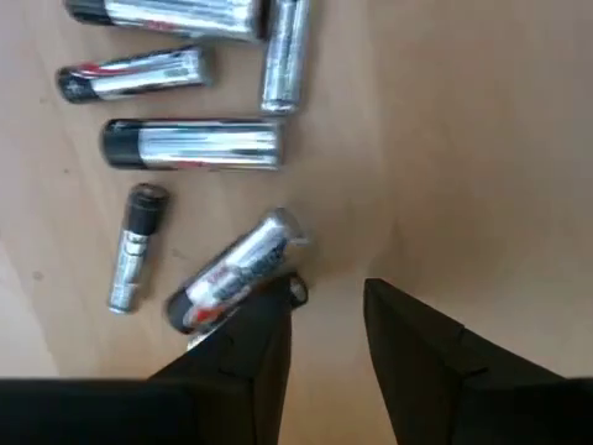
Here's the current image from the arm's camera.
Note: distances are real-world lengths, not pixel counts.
The spot at pixel x=292, y=399 and the spot at pixel x=145, y=167 are 0.086 meters apart.
Depth-wise, of the spot at pixel x=161, y=344 and the spot at pixel x=402, y=263, the nearer is the spot at pixel x=402, y=263.
In this image, the depth of the spot at pixel x=148, y=257 is roughly 0.126 meters.
Of the spot at pixel x=292, y=399 and the spot at pixel x=486, y=101, the more remote from the camera is the spot at pixel x=292, y=399.
The spot at pixel x=163, y=326 is at a depth of 0.135 meters.
The actual distance between the spot at pixel x=148, y=257 and the spot at pixel x=163, y=326 is close to 0.026 meters.
distance from the spot at pixel x=402, y=263 to the spot at pixel x=486, y=101 is roughly 0.044 meters
